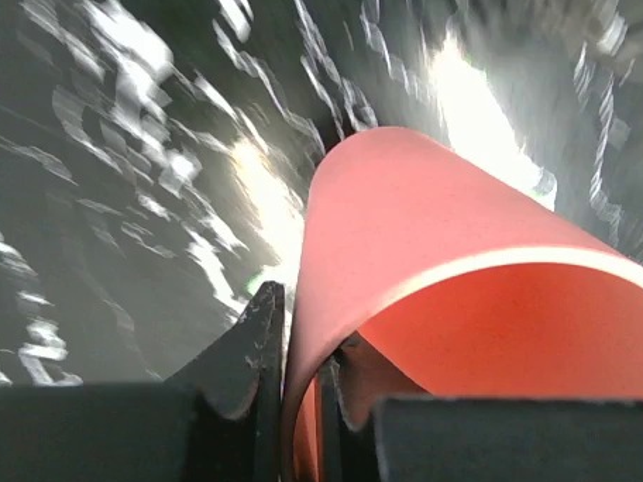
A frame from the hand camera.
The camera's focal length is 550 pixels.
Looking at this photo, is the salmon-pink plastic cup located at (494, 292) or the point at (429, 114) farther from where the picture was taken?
the point at (429, 114)

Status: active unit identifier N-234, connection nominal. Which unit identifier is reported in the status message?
The reported unit identifier is N-234.

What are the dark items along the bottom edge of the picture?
The jaws of a gripper

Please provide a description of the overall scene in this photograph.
A pinkish-red, cup-like object is held between the dark jaws of a gripper at the bottom of the view. Behind it is a dark grey, shiny surface with bright, streaked reflections. The background appears blurred, as if by motion.

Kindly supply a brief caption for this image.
Gripper grasping a curved object above a reflective surface

